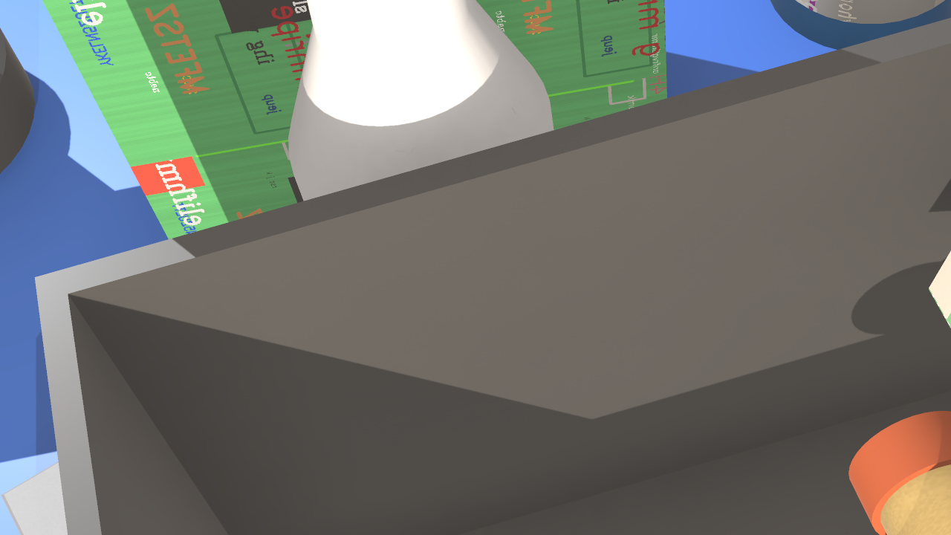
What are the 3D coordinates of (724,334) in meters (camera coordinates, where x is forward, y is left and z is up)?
(0.392, -0.061, -0.016)

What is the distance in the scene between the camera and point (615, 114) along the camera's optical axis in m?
0.315

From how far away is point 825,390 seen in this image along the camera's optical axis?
435 millimetres

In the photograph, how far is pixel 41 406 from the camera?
1.619ft

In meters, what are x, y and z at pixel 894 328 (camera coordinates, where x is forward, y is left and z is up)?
(0.414, -0.109, -0.016)

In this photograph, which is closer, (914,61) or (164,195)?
(914,61)

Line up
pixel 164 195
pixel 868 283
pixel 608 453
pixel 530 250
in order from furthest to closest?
pixel 164 195, pixel 608 453, pixel 868 283, pixel 530 250

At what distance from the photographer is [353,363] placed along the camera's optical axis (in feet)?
1.175

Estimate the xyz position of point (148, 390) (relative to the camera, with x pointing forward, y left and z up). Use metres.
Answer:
(0.345, 0.071, -0.027)

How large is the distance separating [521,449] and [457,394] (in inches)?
1.63

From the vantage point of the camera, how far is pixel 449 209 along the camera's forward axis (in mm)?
318

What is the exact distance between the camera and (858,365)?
0.427m

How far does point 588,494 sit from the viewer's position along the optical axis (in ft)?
1.482

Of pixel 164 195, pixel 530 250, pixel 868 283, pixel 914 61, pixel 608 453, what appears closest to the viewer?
pixel 914 61

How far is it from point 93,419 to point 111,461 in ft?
0.034

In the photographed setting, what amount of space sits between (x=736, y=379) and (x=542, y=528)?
0.246ft

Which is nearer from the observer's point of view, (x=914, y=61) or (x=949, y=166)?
(x=914, y=61)

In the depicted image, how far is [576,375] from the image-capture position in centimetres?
39.0

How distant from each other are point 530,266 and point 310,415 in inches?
2.68

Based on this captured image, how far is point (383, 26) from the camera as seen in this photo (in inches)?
12.02

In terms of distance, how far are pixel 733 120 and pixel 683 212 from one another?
1.19 inches

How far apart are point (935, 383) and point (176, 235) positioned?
0.753 feet
